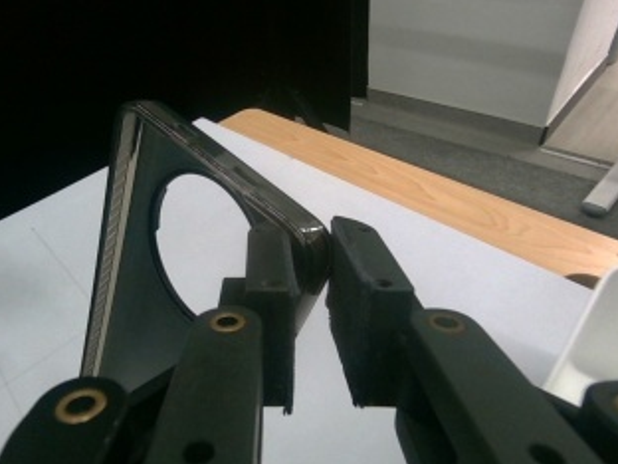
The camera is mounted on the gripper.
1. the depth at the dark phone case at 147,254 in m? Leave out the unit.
0.154
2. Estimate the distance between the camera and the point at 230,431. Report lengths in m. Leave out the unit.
0.048
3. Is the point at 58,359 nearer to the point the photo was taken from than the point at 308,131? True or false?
true
